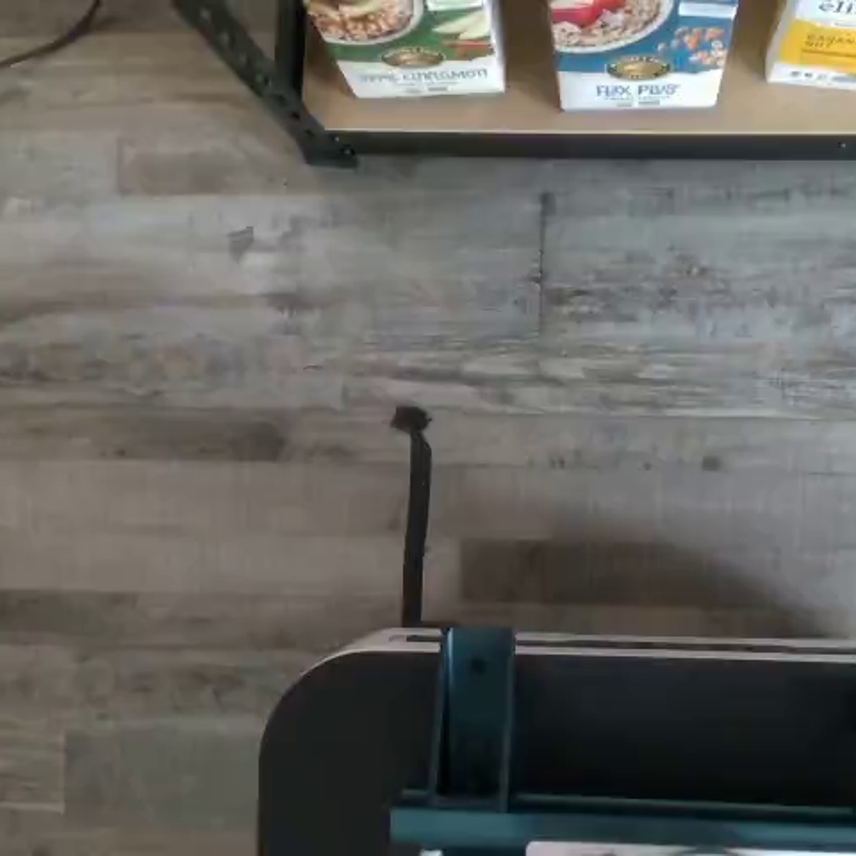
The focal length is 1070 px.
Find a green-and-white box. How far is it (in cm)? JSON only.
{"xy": [412, 47], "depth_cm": 80.8}
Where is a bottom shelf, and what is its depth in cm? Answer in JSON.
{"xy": [639, 123], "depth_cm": 89.2}
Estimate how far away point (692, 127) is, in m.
0.89
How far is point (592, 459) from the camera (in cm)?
96.3
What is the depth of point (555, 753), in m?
0.64
